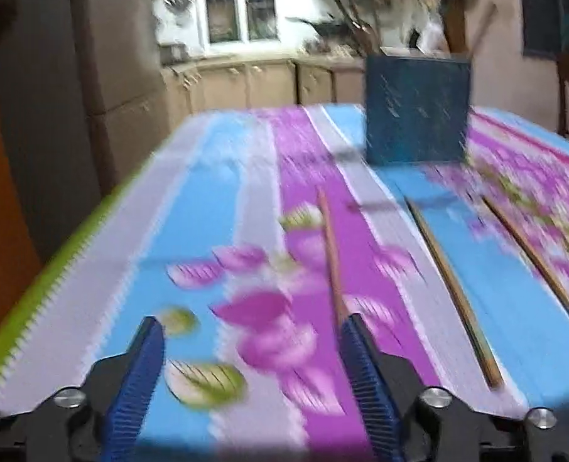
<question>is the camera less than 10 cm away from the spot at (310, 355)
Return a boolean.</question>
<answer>False</answer>
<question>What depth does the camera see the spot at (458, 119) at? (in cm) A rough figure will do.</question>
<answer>44 cm.</answer>
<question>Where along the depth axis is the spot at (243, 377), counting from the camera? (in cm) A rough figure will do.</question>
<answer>19 cm.</answer>
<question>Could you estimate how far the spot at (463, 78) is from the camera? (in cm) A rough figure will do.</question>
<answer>41 cm.</answer>
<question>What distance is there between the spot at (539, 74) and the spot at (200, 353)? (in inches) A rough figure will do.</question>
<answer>83 in.</answer>
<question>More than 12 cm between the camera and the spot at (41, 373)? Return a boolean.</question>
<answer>True</answer>
